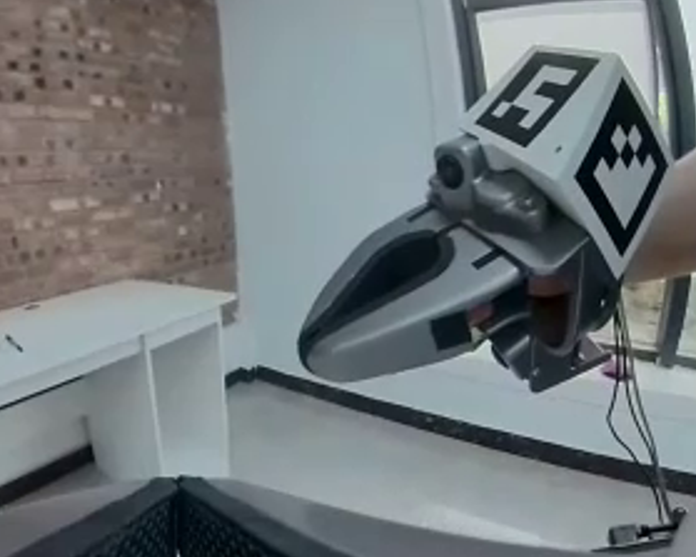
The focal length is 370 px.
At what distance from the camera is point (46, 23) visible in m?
0.95

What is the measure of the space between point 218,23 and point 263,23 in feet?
1.00

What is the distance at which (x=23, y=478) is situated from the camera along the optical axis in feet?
3.09

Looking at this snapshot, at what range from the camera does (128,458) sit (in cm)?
107.6

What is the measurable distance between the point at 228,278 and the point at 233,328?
0.29m

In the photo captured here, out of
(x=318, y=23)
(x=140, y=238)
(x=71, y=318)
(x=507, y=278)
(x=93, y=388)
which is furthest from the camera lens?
(x=318, y=23)

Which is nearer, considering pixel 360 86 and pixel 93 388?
pixel 93 388

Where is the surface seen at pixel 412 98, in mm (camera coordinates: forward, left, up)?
(1598, -305, 735)

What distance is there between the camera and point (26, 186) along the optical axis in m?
0.97

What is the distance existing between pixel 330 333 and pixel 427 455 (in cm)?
167.3

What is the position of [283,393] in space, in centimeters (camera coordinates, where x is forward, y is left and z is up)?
(203.7, 32.6, -63.1)

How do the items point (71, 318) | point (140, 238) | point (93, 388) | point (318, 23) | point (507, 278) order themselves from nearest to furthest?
point (507, 278) < point (71, 318) < point (93, 388) < point (140, 238) < point (318, 23)

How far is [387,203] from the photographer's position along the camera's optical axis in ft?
5.70

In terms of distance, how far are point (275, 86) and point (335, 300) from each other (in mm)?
1878

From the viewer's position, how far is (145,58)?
1.40 metres

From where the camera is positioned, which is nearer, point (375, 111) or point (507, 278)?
point (507, 278)

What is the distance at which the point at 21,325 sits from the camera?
79.0 centimetres

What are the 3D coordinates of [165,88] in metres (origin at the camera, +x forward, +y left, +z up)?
(1.524, 0.780, 0.917)

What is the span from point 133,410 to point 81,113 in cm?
115.9

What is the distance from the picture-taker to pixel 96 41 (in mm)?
1159

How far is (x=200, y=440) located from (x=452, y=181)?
4.643 ft

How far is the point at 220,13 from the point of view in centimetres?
179.2

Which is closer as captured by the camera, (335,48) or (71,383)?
(71,383)
